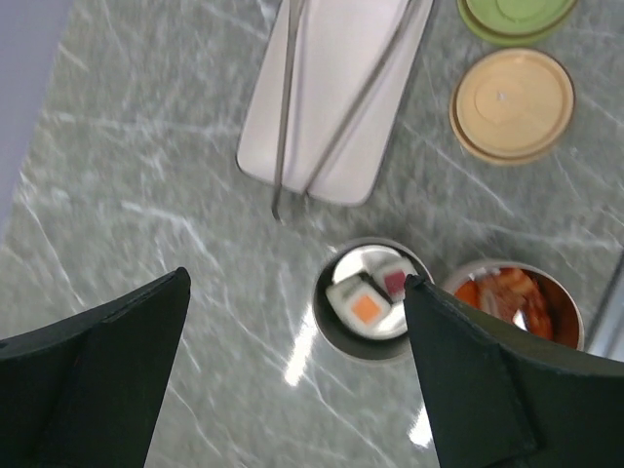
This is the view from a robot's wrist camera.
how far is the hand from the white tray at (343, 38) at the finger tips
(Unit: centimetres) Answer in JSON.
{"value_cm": 34.8}
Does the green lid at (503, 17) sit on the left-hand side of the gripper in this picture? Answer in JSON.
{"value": false}
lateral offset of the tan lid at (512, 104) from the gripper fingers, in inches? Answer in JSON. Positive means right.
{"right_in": 7.9}
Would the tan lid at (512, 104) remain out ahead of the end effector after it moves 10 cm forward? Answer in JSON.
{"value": true}
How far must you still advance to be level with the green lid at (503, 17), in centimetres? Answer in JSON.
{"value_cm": 32.9}
